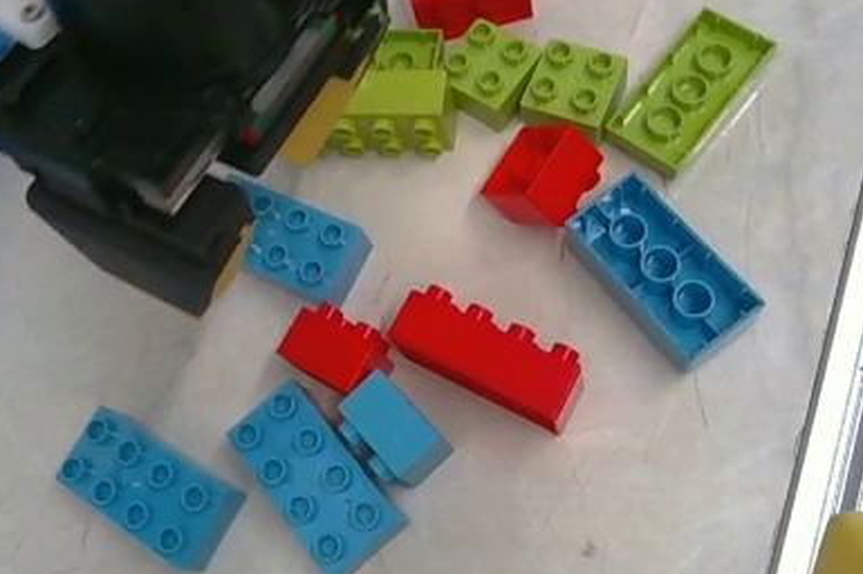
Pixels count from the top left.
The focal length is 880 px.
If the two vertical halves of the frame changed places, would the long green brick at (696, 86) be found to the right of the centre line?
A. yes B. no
B.
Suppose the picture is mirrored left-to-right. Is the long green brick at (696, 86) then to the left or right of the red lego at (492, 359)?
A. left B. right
A.
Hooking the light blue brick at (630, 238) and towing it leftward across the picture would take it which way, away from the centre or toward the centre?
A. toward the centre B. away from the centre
A.
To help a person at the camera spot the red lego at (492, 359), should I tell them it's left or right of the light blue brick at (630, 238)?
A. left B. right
A.
